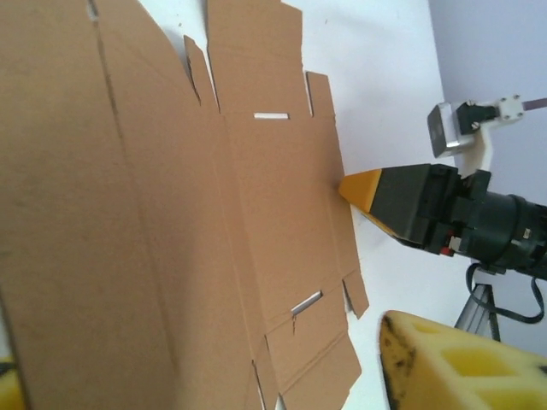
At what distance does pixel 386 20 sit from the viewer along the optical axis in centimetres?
43.6

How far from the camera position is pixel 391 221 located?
0.254 metres

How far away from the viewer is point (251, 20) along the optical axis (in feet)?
0.813

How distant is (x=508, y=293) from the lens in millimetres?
667

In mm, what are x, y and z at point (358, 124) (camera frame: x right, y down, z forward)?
(93, -86, 355)

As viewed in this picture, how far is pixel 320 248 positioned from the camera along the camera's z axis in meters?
0.287

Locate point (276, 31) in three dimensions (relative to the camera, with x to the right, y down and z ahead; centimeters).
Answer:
(0.5, -14.0, 26.8)

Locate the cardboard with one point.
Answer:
(171, 213)

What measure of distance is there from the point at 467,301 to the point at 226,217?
0.561 m

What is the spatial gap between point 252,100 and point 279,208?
8.1 centimetres

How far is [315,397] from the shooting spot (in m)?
0.264

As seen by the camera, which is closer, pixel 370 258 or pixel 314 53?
pixel 314 53

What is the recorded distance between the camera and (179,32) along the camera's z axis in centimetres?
20.0

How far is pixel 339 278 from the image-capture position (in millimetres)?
305

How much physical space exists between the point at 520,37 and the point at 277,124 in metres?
0.543

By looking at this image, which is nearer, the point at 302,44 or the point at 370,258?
the point at 302,44

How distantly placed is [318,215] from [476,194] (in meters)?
0.119

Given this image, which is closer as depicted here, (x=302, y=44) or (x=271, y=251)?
(x=271, y=251)
